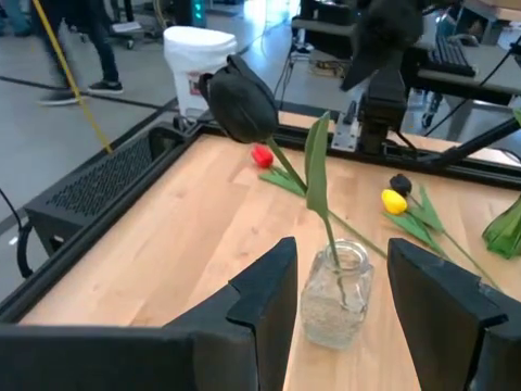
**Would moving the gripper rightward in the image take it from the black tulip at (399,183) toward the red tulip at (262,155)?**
No.

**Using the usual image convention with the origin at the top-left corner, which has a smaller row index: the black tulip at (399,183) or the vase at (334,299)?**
The black tulip.

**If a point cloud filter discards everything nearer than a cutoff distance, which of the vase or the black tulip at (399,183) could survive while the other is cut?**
The black tulip.

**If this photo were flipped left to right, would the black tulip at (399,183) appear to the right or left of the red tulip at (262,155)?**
Left.

